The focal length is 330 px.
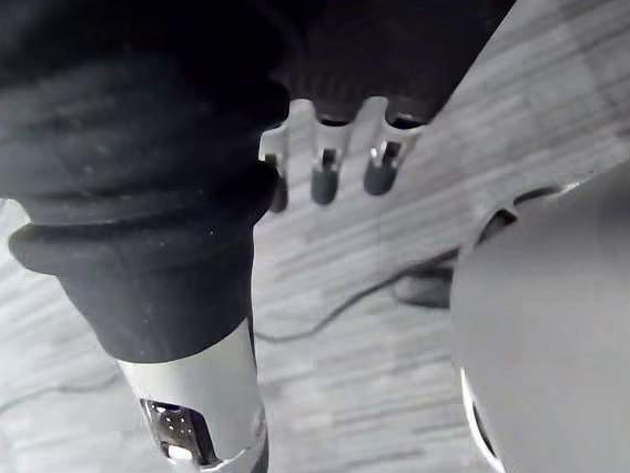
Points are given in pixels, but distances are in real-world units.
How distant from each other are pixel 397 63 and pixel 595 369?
0.358 ft

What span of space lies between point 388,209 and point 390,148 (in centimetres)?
34.9

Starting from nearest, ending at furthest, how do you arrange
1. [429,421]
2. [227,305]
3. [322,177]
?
[227,305] → [322,177] → [429,421]

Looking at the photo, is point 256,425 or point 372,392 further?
point 372,392

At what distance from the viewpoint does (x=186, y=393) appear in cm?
6.9

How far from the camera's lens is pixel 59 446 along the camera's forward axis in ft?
2.279

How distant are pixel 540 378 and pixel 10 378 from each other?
1062 millimetres

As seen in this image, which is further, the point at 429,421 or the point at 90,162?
the point at 429,421

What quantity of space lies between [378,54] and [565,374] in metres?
0.117

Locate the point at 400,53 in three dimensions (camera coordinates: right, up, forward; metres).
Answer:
(0.021, 0.046, 0.085)

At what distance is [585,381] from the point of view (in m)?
0.108

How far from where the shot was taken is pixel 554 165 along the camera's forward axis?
43.4cm

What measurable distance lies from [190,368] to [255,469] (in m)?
0.044

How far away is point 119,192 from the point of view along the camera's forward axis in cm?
5.0

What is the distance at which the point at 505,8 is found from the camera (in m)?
0.075

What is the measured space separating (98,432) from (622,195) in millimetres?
880

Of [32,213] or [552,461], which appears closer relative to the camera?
[32,213]

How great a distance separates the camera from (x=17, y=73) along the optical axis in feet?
0.122

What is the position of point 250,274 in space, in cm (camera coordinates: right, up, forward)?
(-1.5, -0.9, 7.6)

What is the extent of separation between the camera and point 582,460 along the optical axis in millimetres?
109

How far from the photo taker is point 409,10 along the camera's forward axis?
0.235 ft

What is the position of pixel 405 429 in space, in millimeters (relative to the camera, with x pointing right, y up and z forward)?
(129, -275, 481)

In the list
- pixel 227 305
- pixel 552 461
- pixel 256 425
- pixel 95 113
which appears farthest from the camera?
pixel 552 461
